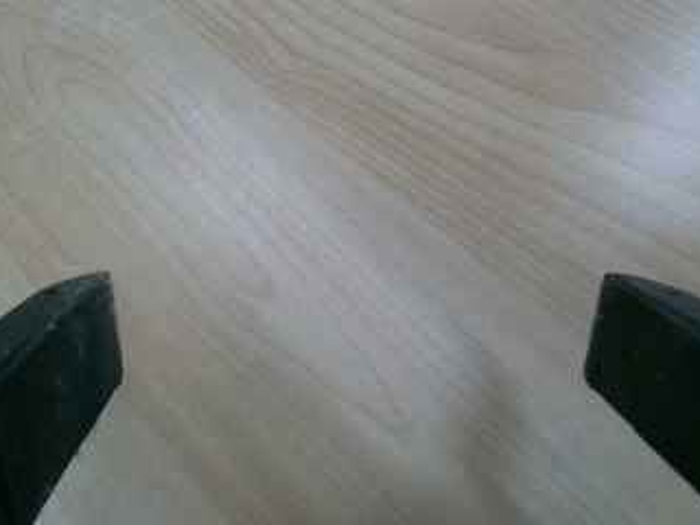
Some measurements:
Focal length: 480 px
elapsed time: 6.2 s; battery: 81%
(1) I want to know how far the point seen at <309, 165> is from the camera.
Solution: 5.6 inches.
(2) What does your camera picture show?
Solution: It shows a bare, pale wood-grain surface with my two black gripper fingers at either side.
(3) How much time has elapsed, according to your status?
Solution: 6.2 seconds
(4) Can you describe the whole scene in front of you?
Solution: I'm looking at a light wood-grain surface that fills the view, with a soft sheen towards the upper right and a faint shadow near the bottom. Two dark gripper fingers reach in from the left and right edges. Nothing is lying between them.
